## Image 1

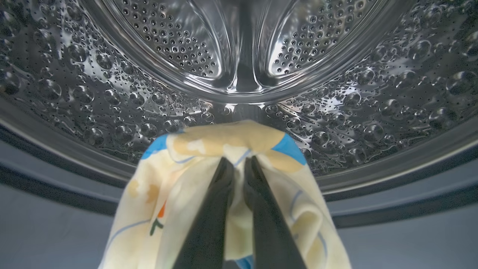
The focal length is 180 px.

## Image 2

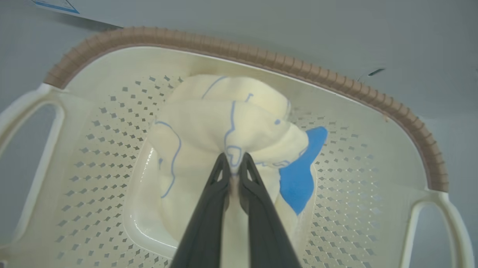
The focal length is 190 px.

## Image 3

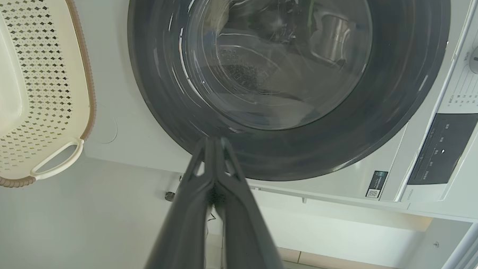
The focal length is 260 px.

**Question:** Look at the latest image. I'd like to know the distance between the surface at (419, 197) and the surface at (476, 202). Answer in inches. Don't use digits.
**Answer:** Four inches.

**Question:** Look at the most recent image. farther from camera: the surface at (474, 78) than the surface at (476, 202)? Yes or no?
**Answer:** No.

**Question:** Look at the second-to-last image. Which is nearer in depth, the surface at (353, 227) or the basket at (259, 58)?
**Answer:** The basket at (259, 58).

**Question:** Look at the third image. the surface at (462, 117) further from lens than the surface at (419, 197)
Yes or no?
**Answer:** No.

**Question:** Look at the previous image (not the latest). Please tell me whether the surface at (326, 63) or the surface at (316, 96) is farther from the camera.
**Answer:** The surface at (326, 63).

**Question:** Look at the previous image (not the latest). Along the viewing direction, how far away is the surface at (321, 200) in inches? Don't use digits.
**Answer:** Eight inches.

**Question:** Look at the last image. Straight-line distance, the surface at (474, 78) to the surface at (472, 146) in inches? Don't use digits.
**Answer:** Five inches.

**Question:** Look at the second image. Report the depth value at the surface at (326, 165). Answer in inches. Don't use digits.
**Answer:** Eight inches.

